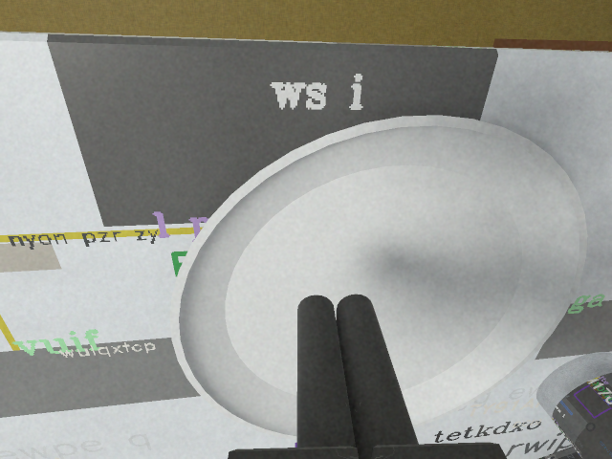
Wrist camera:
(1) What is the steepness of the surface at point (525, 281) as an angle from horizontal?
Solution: 24°
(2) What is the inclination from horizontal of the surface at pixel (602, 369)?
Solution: 90°
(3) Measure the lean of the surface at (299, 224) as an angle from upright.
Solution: 90°
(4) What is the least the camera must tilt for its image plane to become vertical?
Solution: 59°
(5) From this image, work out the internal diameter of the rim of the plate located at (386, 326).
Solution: 19 cm
